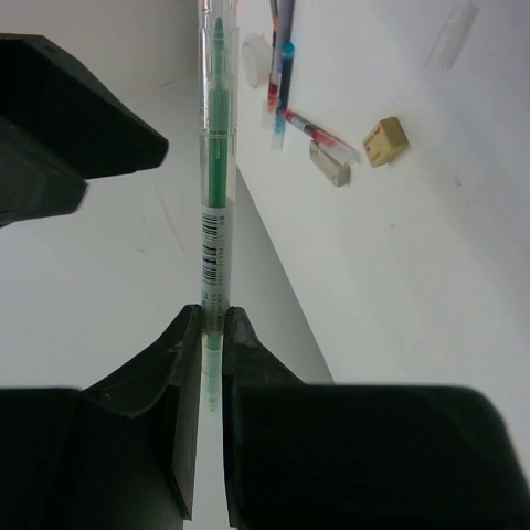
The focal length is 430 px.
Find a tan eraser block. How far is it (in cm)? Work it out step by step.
Location: (385, 142)
Edge pixels: (376, 126), (393, 158)
Size in the image = √((393 - 376)² + (158 - 126)²) = 36 px
True size ≈ 2.5 cm
Distance = focal length · true size / size in the image = 430 · 2.5 / 36 = 29.9 cm
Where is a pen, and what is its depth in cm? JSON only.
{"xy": [331, 144], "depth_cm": 37.4}
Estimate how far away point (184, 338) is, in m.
0.11
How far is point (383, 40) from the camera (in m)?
0.27
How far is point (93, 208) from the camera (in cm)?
81.6
